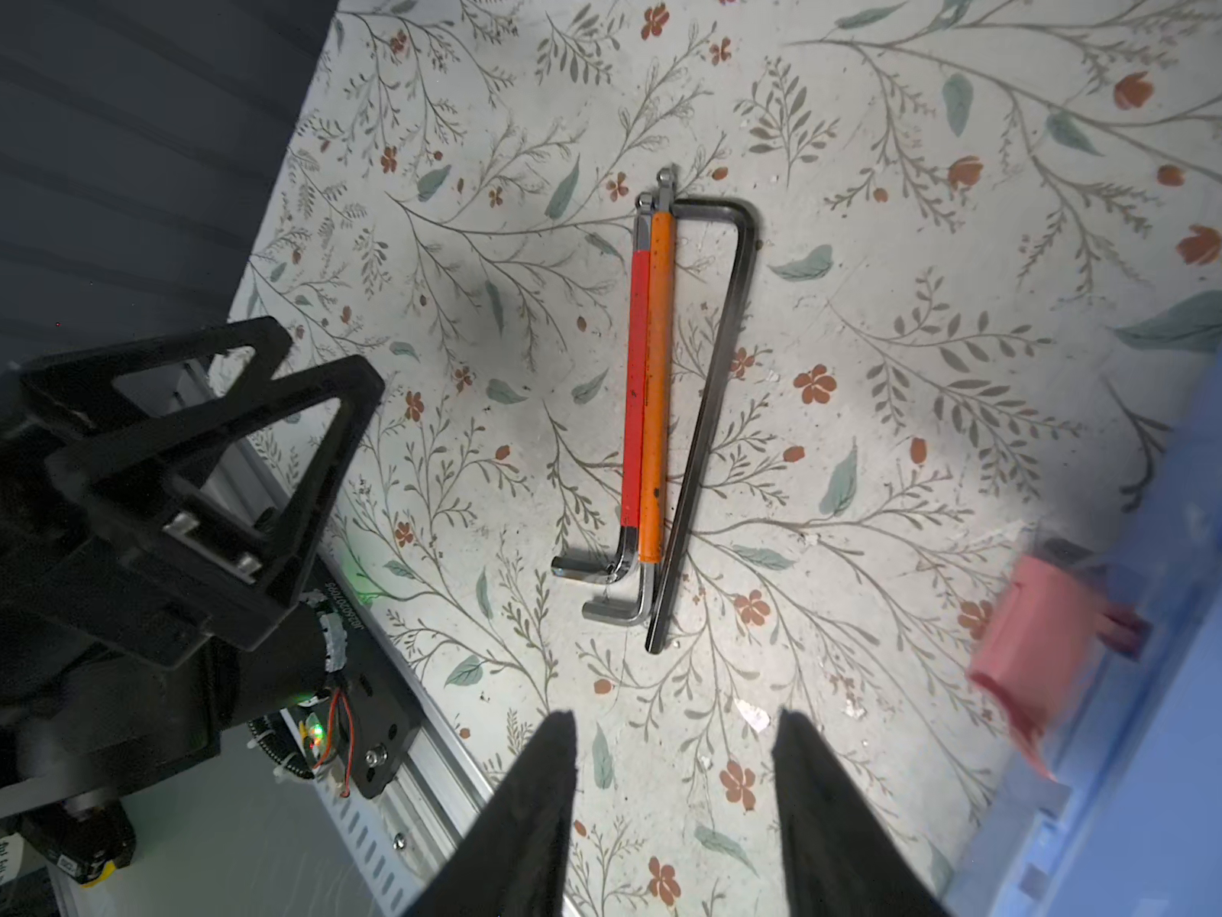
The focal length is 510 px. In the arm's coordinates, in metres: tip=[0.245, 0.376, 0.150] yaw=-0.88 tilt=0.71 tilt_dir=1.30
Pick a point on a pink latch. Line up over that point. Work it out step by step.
Pink latch: at (1034, 643)
Going straight down, the gripper lands at: (817, 603)
Offset right in the image ≈ 0.074 m
Offset up in the image ≈ -0.003 m
Image right, in the arm's axes = (cos(yaw), sin(yaw)) = (cos(-0.88), sin(-0.88)) = (0.637, -0.771)
Image up, in the arm's axes = (-sin(yaw), cos(yaw)) = (0.771, 0.637)
Move = offset right · image right + offset up · image up = 0.074 · (0.637, -0.771) + (-0.003) · (0.771, 0.637) = (0.045, -0.059) m
Target = tip + move = (0.245, 0.376) + (0.045, -0.059) = (0.290, 0.317) m
Distance to move = √(0.045² + (-0.059)²) = 0.074 m
Lined up before the move (within 0.02 m)? 0.074 ≥ 0.02, so no
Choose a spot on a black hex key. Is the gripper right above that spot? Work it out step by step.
Black hex key: at (713, 392)
Going straight down, the gripper lands at: (817, 603)
Offset right in the image ≈ -0.044 m
Offset up in the image ≈ 0.090 m
Image right, in the arm's axes = (cos(yaw), sin(yaw)) = (cos(-0.88), sin(-0.88)) = (0.637, -0.771)
Image up, in the arm's axes = (-sin(yaw), cos(yaw)) = (0.771, 0.637)
Move = offset right · image right + offset up · image up = -0.044 · (0.637, -0.771) + 0.090 · (0.771, 0.637) = (0.041, 0.091) m
Target = tip + move = (0.245, 0.376) + (0.041, 0.091) = (0.286, 0.467) m
Distance to move = √(0.041² + 0.091²) = 0.100 m
Lined up (within 0.02 m)? 0.100 ≥ 0.02, so no
